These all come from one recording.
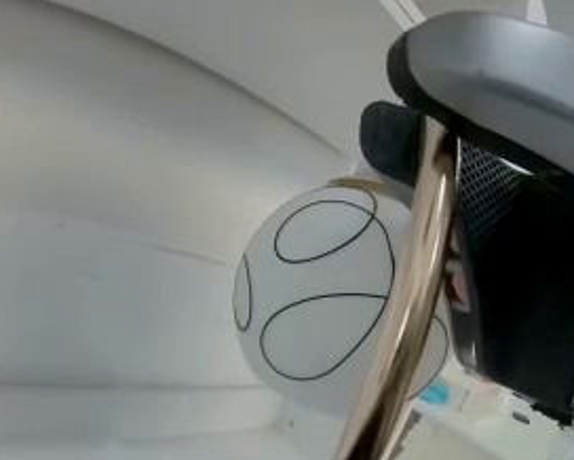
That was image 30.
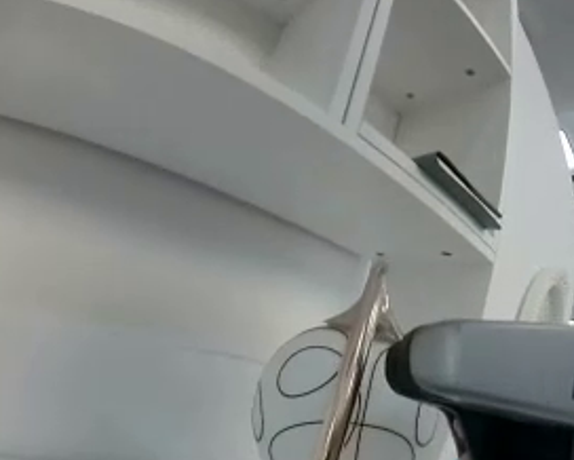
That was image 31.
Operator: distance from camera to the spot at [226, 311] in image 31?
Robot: 452 mm.
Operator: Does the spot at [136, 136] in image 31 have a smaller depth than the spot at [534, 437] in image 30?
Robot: Yes.
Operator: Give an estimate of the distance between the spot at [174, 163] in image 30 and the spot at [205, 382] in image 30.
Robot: 310 mm.
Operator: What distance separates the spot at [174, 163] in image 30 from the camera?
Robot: 390 mm.
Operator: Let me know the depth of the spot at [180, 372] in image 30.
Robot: 406 mm.
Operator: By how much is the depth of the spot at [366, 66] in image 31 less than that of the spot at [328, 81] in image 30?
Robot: 60 mm.
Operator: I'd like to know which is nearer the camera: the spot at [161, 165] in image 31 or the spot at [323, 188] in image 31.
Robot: The spot at [323, 188] in image 31.
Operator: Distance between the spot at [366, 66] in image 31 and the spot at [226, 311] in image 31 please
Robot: 350 mm.
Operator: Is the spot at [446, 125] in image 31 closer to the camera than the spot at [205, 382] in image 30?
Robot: No.
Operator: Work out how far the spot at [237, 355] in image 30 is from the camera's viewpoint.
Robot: 462 mm.
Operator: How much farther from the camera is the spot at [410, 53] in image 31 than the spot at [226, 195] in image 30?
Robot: 79 mm.
